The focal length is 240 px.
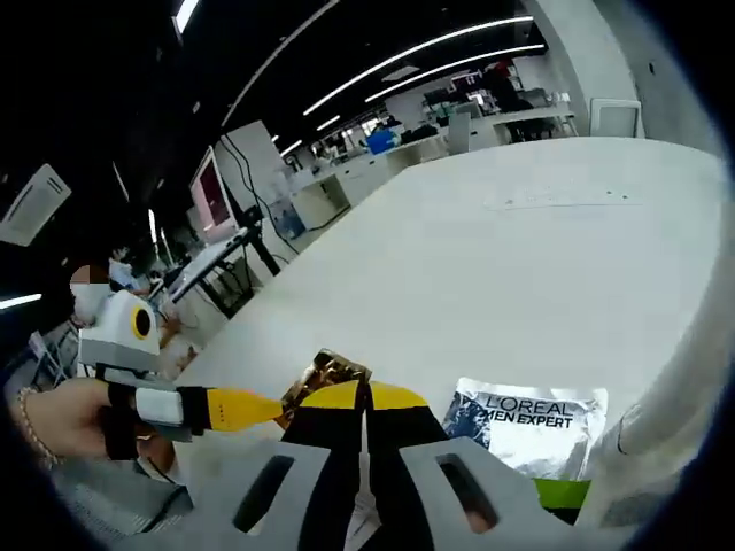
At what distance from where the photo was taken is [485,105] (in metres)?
3.352

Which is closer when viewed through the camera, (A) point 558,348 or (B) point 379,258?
(A) point 558,348

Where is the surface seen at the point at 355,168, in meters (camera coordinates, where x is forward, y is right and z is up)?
(2.637, -0.097, 1.267)

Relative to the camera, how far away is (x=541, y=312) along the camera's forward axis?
0.173 meters

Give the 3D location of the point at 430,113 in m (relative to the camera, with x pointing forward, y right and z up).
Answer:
(4.476, 1.509, 3.731)

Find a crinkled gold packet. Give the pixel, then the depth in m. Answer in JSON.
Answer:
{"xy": [323, 374], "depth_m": 0.144}

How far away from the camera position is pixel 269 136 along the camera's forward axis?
4064mm

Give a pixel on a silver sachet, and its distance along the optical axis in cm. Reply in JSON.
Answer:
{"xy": [526, 425], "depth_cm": 10.7}

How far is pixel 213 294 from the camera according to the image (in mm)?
1464

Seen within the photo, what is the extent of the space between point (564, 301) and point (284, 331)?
0.356 metres

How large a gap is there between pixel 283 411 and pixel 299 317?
0.241 meters

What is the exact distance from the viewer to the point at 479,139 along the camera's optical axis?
1636 mm

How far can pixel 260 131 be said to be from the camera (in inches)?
155.12

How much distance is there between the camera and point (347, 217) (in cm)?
70.7

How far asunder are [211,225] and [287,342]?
1.908 feet

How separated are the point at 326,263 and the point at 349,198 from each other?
2665mm

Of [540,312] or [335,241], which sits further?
[335,241]

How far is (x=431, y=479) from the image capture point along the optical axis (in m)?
0.043

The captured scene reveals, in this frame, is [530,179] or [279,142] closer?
[530,179]
